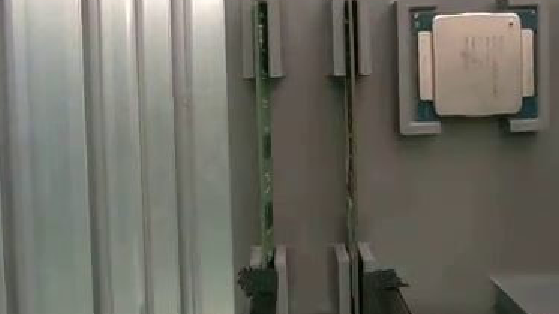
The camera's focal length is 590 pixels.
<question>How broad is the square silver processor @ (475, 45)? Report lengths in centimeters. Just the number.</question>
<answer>3.8</answer>
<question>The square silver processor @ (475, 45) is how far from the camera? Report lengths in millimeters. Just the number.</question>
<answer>246</answer>
